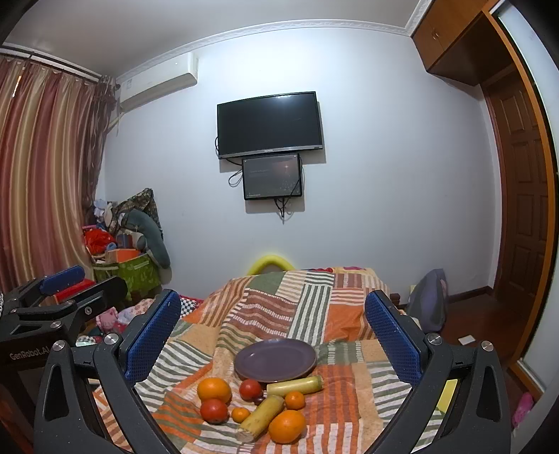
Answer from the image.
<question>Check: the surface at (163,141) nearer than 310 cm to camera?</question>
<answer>yes</answer>
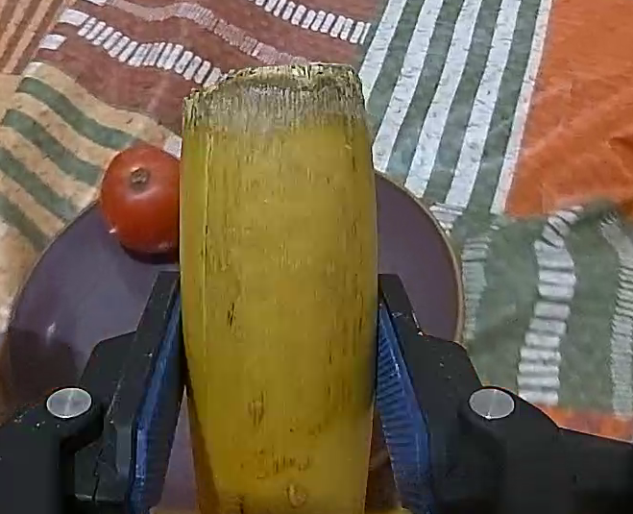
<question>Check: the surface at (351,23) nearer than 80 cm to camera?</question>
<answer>yes</answer>
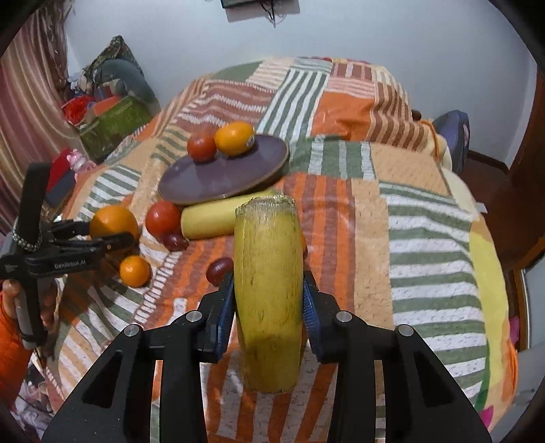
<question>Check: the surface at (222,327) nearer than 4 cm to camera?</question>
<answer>no</answer>
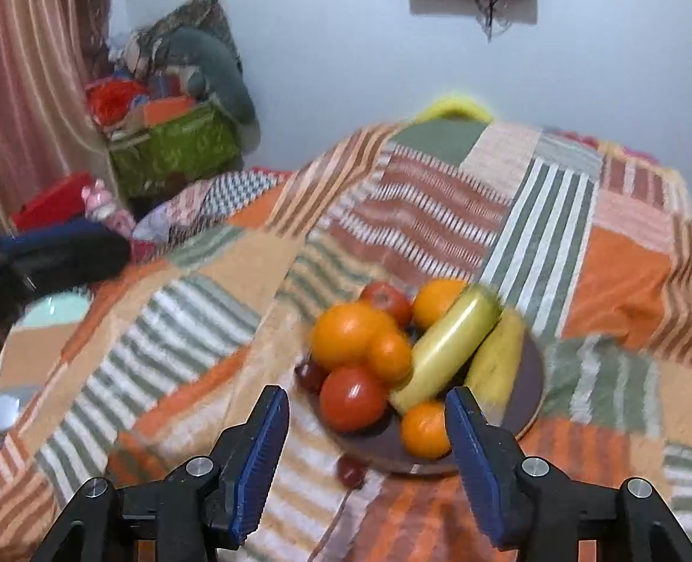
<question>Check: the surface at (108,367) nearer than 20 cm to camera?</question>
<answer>no</answer>
